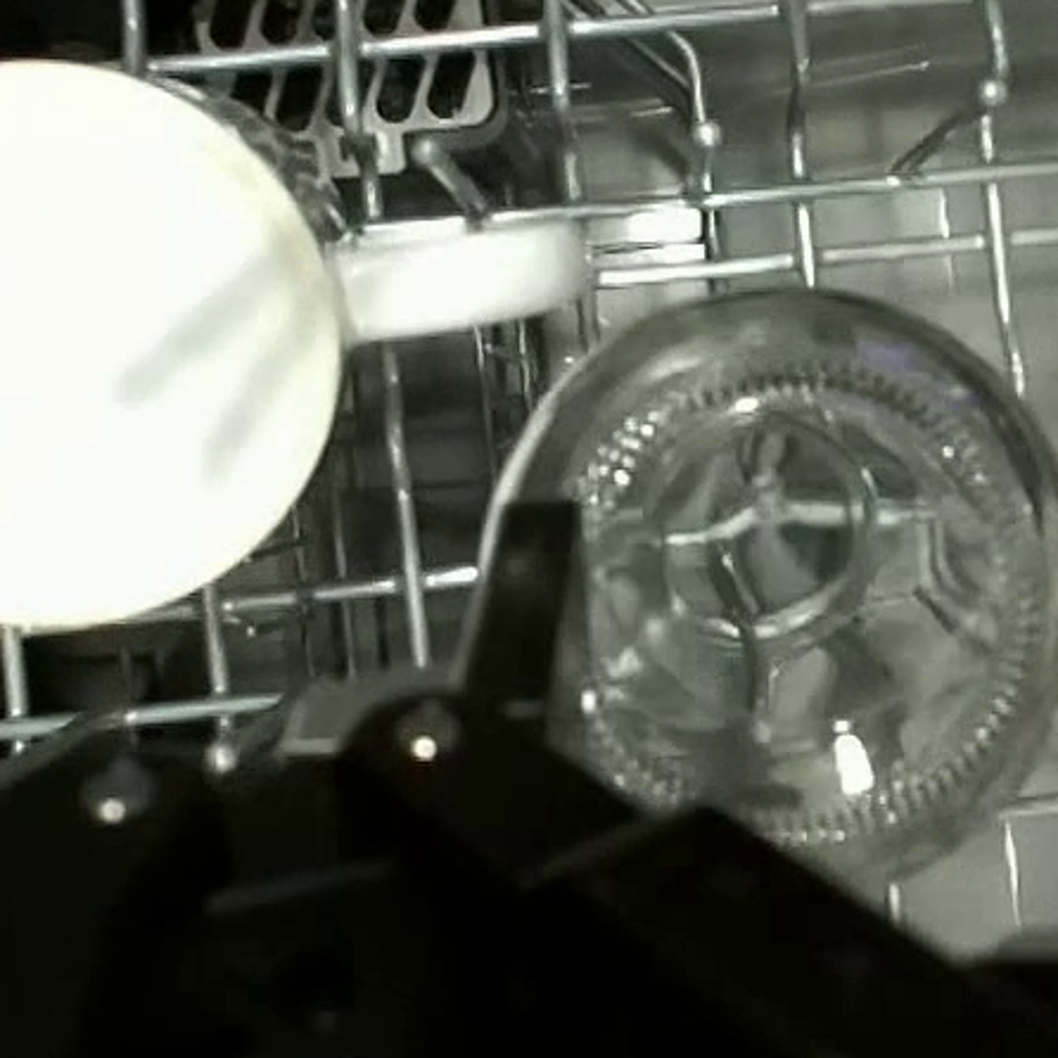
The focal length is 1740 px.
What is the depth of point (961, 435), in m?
0.207
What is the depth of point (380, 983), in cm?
11.5
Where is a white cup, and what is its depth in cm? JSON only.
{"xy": [62, 300], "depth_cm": 24.4}
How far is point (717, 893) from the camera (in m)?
0.092
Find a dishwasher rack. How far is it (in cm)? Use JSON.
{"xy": [338, 613], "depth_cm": 36.3}
